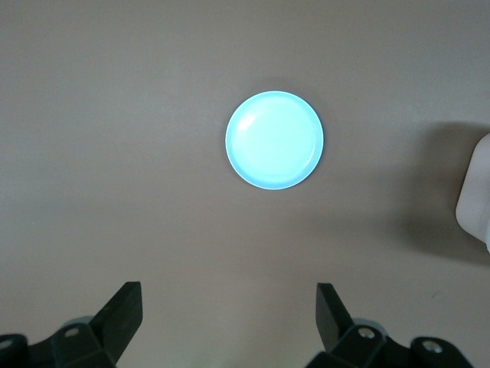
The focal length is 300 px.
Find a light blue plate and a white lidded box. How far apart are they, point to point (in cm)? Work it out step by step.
Light blue plate: pixel (275, 141), depth ≈ 57.5 cm
White lidded box: pixel (476, 192), depth ≈ 49.4 cm
Offset in the image plane ≈ 34.5 cm
Depth offset = 57.5 − 49.4 = 8.1 cm
Distance = √(offset in the image plane² + depth offset²) = √(34.5² + 8.1²) = 35.4 cm
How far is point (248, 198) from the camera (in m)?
0.606
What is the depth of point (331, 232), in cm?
59.8
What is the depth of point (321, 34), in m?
0.540
